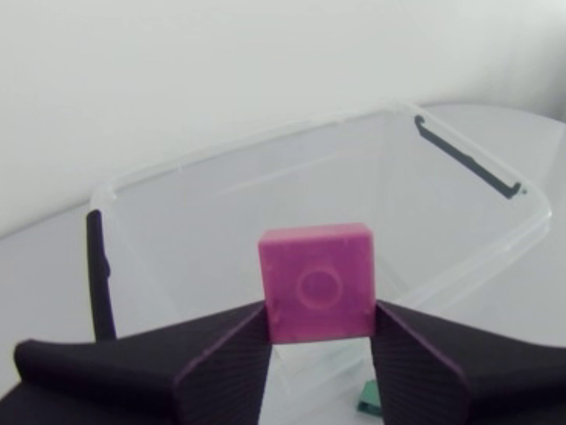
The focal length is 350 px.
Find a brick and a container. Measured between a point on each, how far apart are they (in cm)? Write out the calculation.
Brick: pixel (316, 285), depth ≈ 9.7 cm
Container: pixel (461, 209), depth ≈ 29.7 cm
Offset in the image plane ≈ 13.0 cm
Depth offset = 29.7 − 9.7 = 20.0 cm
Distance = √(offset in the image plane² + depth offset²) = √(13.0² + 20.0²) = 23.9 cm
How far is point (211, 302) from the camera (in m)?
0.326
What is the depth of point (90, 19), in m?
0.328
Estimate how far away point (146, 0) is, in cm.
35.5
